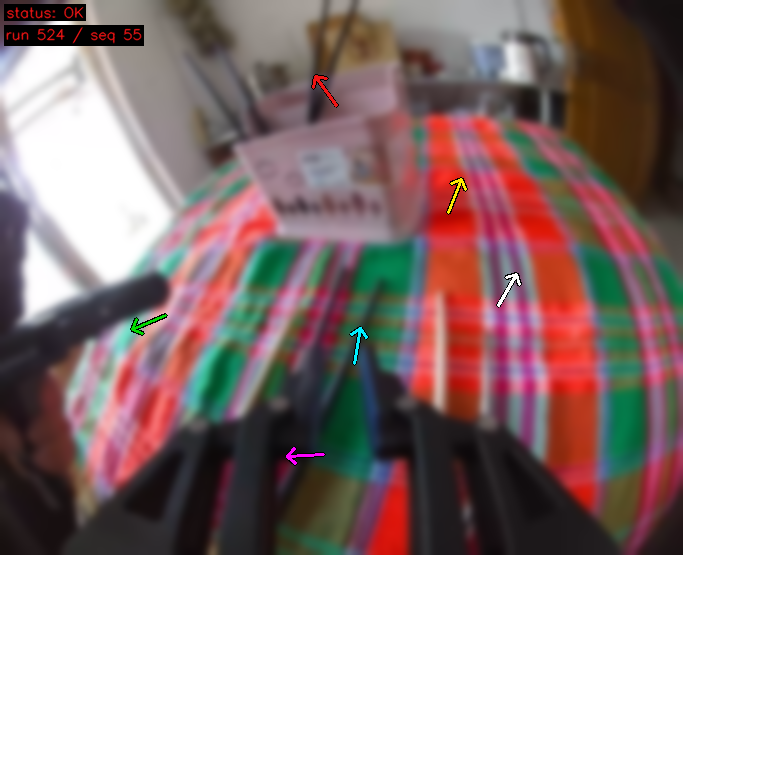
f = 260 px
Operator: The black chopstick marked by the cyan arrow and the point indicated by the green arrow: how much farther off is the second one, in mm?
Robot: about 82 millimetres
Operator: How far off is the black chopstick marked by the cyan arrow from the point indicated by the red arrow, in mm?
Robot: about 200 millimetres
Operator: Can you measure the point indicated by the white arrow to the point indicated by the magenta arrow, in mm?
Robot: about 181 millimetres
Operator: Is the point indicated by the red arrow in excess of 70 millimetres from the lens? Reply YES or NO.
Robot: YES
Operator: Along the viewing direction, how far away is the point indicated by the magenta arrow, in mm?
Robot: about 65 millimetres
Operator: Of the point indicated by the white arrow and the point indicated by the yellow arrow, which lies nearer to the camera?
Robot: the point indicated by the white arrow
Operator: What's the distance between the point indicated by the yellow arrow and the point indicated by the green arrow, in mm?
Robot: about 432 millimetres
